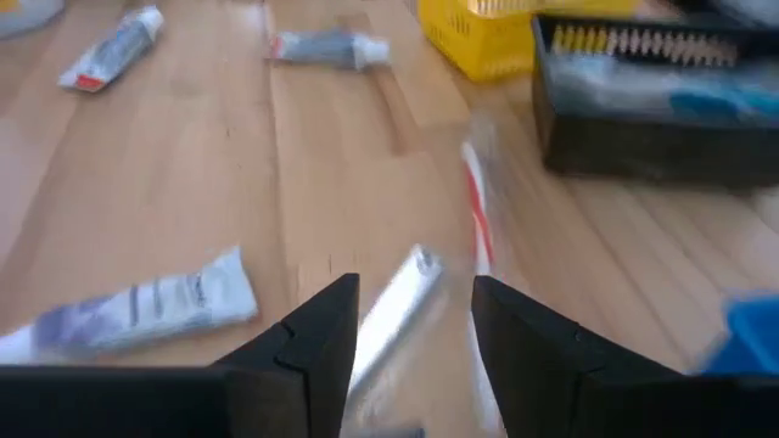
Determine if the small tube near column 112, row 55 is positioned left of the end effector. True or false?
True.
What lateral correction lines the TCP up with the white tube near column 196, row 302? (in m) Number only. Use signs: + is right.
-0.092
Compute the distance along the gripper's forward axis from the finger tips to the white tube near column 196, row 302. (in m) Number only.
0.050
0.6 metres forward along the gripper axis — would that still leave it short of the small tube near column 112, row 55? True or false?
False.
